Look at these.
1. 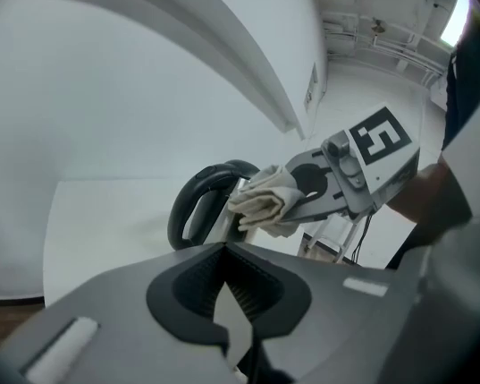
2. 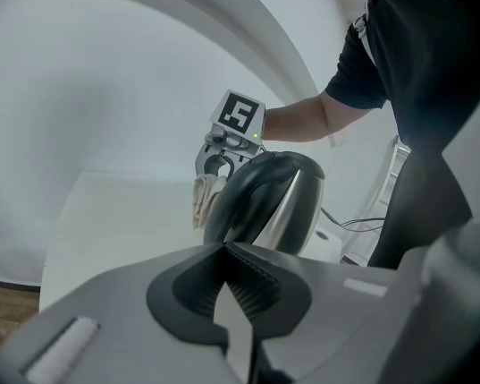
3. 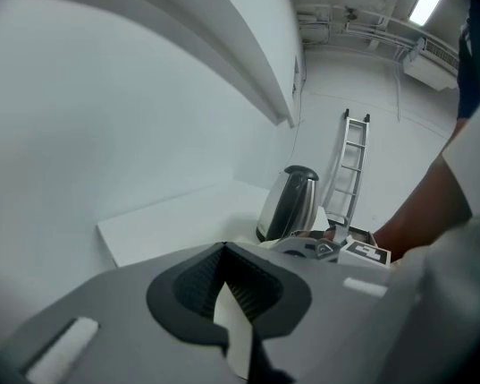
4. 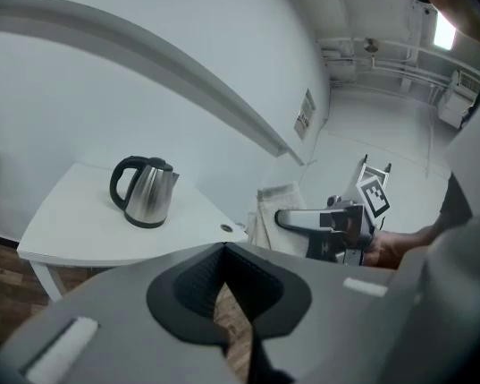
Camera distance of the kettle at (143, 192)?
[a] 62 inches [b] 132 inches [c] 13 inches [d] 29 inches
[c] 13 inches

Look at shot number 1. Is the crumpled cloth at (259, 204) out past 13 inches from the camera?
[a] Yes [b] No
[b] No

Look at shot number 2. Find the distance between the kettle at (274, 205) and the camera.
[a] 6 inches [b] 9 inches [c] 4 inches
[a] 6 inches

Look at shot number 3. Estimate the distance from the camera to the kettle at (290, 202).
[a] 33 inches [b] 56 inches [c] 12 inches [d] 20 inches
[c] 12 inches

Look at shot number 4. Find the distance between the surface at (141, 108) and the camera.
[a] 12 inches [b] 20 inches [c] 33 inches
[b] 20 inches

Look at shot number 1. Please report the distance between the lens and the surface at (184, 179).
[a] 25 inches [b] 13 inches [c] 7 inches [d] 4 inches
[a] 25 inches

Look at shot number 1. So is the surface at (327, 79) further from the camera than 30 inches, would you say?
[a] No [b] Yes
[b] Yes

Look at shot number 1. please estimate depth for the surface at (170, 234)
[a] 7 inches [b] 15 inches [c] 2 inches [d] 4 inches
[a] 7 inches

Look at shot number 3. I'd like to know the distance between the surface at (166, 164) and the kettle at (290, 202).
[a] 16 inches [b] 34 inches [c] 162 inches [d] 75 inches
[a] 16 inches

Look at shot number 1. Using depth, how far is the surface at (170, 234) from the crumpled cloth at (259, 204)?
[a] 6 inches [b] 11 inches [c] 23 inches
[a] 6 inches

